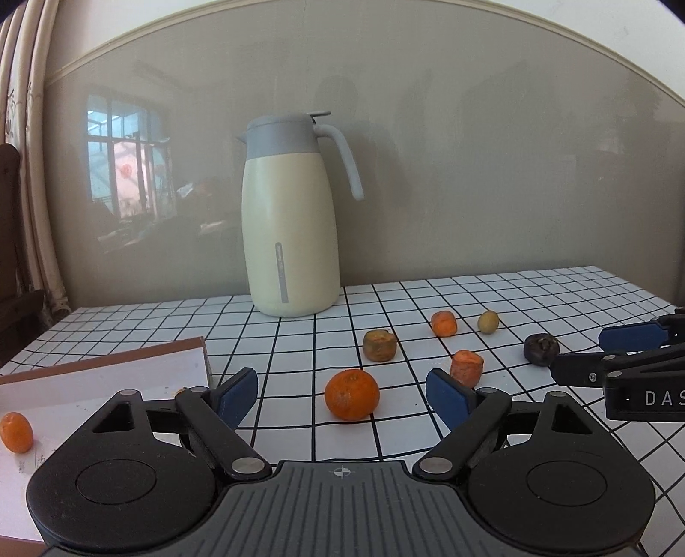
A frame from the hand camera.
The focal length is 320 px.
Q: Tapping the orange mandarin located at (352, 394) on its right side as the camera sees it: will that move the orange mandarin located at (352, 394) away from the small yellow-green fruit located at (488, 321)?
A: Yes
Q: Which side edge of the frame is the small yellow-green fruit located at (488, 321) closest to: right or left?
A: Right
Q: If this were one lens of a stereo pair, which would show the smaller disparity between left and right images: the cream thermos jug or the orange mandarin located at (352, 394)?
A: The cream thermos jug
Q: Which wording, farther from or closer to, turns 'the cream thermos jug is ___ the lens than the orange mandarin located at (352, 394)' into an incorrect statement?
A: Closer to
